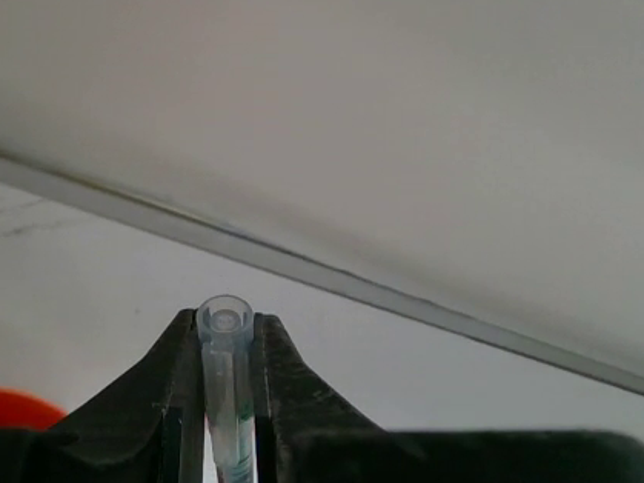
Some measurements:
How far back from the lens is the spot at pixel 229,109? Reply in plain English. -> The camera is 36.3 centimeters from the spot at pixel 229,109.
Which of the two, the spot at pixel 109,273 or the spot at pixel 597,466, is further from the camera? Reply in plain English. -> The spot at pixel 109,273 is deeper.
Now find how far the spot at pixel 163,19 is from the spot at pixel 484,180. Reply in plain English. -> I'd say 21.9 centimeters.
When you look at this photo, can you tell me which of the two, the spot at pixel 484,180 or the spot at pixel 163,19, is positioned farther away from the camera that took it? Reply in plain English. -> The spot at pixel 484,180, by depth.
